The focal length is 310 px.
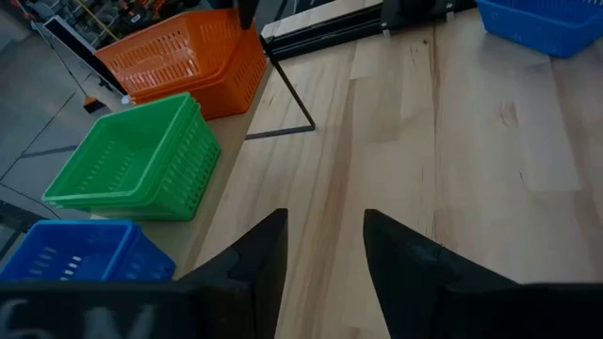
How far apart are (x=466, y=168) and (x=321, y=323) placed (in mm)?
250

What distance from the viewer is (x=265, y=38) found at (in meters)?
0.758

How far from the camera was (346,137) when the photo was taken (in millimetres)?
480

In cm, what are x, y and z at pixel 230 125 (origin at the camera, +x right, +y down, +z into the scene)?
(-8.6, -5.5, 36.1)

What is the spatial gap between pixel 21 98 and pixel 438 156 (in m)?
4.811

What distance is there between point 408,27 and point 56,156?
381.8cm

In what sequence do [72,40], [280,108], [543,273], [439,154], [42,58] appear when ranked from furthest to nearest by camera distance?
[42,58] → [72,40] → [280,108] → [439,154] → [543,273]

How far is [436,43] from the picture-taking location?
511 mm

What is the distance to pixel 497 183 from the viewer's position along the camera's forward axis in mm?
341

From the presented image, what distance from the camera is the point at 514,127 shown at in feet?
1.209

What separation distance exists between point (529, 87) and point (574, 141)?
0.098m

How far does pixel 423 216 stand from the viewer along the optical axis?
357mm

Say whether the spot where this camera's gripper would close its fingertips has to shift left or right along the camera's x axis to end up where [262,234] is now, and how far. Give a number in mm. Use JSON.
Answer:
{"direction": "left", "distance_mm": 21}

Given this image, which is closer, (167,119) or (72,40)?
(167,119)

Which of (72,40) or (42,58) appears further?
(42,58)

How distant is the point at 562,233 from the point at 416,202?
13.9cm

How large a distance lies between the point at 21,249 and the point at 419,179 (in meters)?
0.426

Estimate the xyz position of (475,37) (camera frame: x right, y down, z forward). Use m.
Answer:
(0.274, -0.216, 0.482)

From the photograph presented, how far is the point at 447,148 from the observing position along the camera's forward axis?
0.393 meters

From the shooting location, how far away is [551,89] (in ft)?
1.232

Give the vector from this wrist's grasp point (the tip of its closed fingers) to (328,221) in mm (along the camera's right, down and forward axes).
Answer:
(23, 47, 299)

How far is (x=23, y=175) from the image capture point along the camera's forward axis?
3221 mm

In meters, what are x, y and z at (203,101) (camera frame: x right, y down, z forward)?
(-0.112, -0.080, 0.340)

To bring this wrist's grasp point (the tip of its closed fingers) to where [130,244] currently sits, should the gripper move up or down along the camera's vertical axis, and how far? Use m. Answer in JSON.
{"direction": "down", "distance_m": 0.034}

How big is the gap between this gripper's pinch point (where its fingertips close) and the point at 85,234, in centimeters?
25.7

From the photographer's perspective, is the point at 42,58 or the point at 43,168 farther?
the point at 42,58

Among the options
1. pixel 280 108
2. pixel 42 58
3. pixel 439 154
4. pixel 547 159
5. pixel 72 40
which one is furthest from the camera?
pixel 42 58
